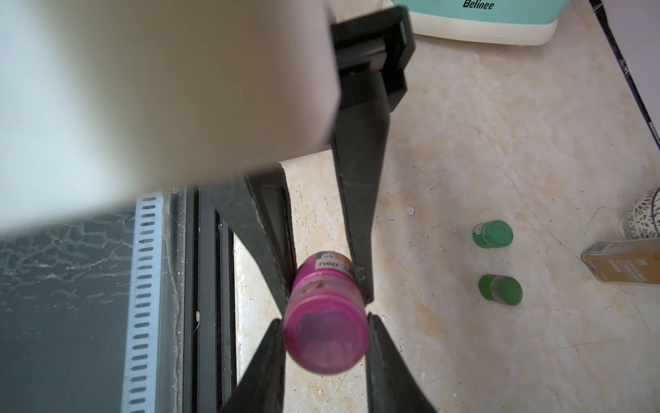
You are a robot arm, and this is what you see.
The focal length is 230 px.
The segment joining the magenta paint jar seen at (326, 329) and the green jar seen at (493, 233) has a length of 12.4 inches.
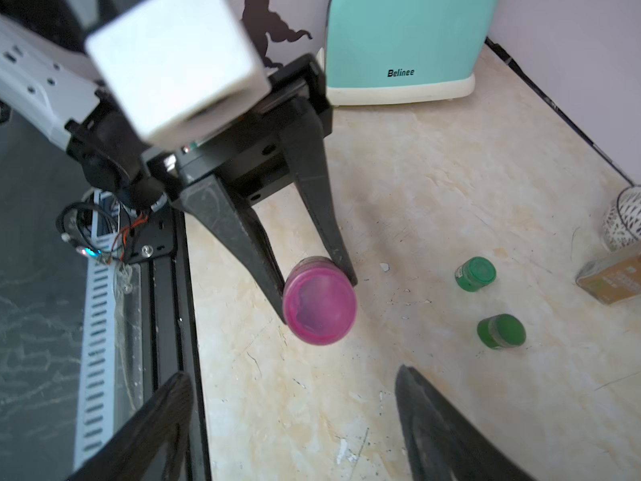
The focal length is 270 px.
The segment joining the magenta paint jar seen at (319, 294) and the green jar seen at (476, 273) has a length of 12.0 inches.
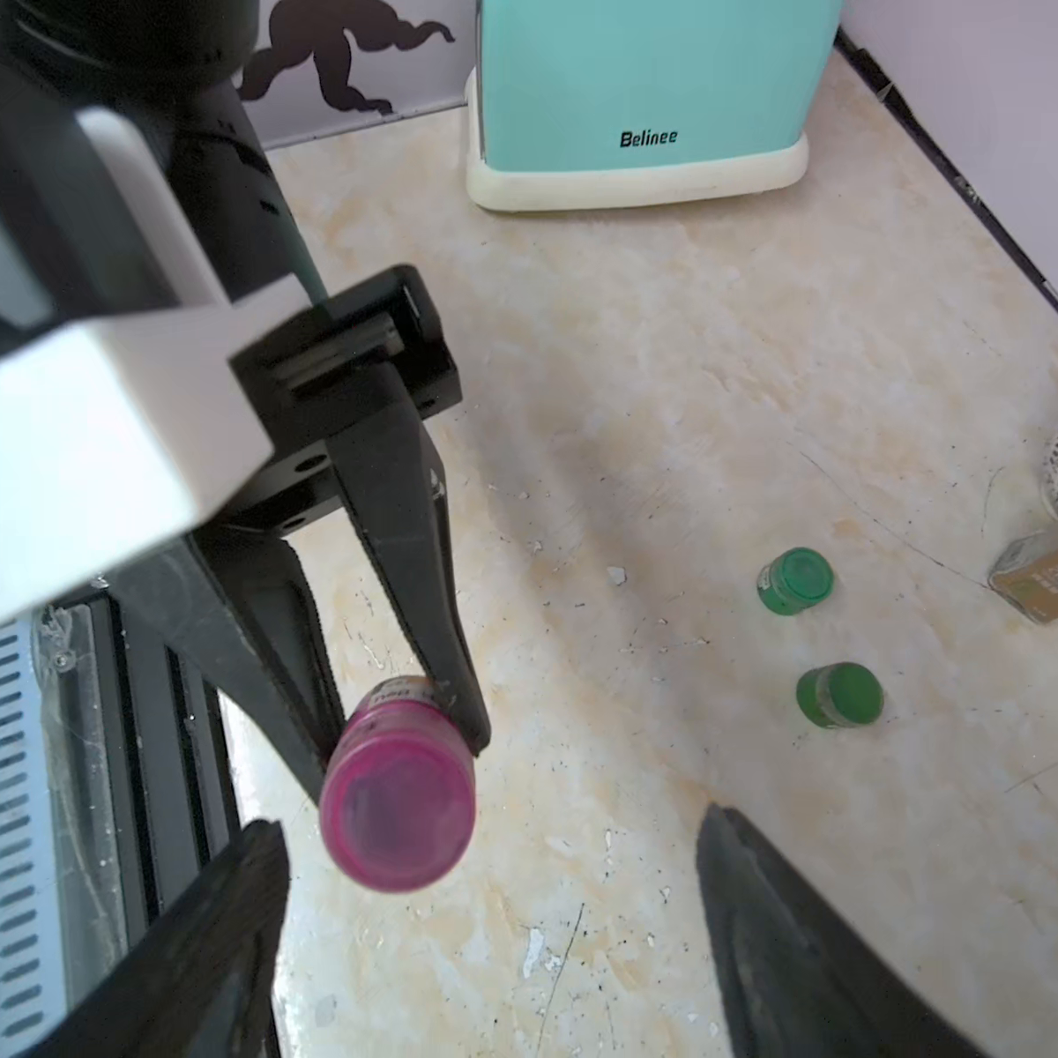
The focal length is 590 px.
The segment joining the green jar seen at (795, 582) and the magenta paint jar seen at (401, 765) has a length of 12.3 inches.
